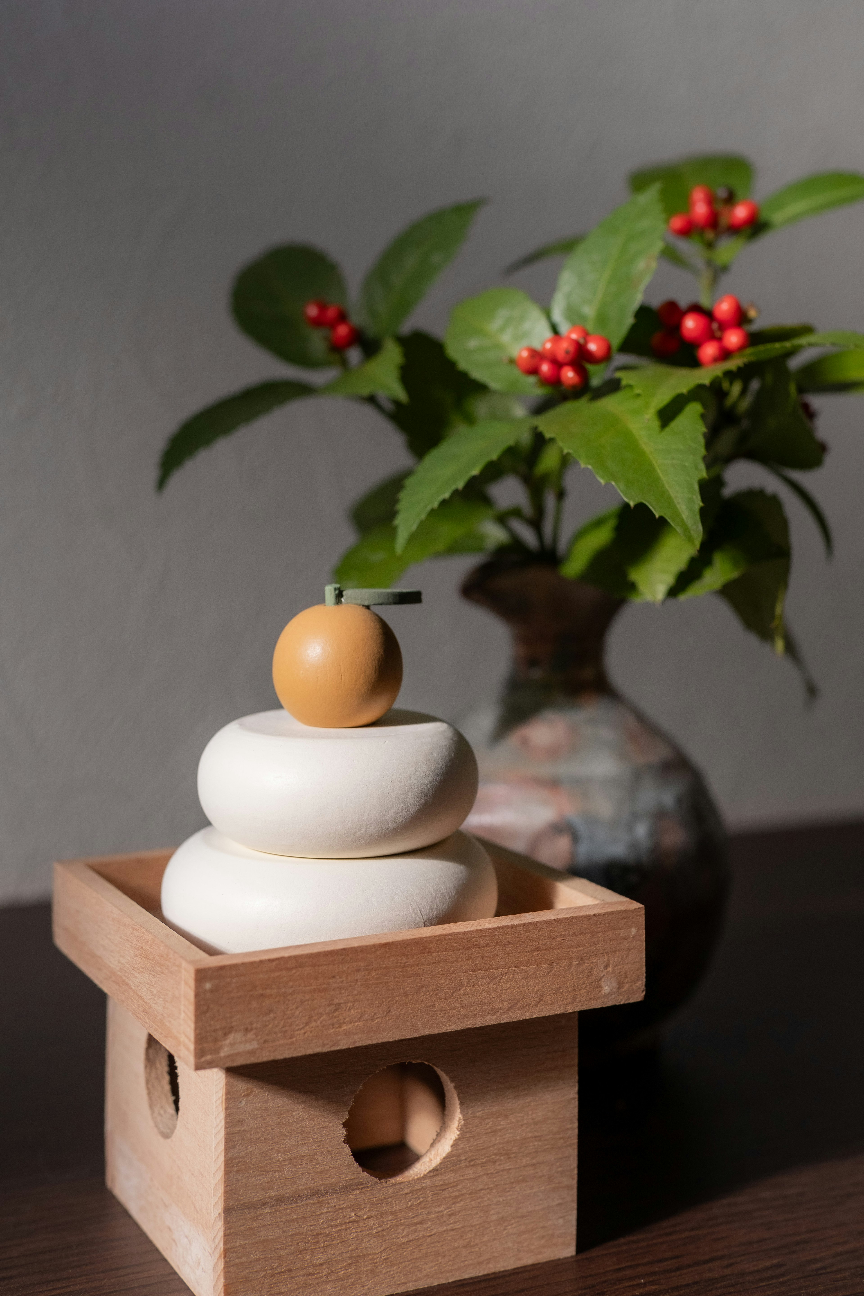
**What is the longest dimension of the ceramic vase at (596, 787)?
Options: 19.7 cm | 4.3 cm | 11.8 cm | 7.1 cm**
11.8 cm

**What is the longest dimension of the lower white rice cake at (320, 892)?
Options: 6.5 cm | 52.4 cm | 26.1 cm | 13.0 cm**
6.5 cm

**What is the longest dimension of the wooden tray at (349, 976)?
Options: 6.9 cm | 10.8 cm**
10.8 cm

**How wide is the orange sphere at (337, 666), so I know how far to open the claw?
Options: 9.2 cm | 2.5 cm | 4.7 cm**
2.5 cm

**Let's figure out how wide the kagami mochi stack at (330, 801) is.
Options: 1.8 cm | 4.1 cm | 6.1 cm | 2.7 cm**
6.1 cm

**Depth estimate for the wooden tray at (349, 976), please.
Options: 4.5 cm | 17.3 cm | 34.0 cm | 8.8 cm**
34.0 cm

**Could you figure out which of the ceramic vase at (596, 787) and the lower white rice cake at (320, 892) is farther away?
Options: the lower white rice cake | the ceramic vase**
the ceramic vase

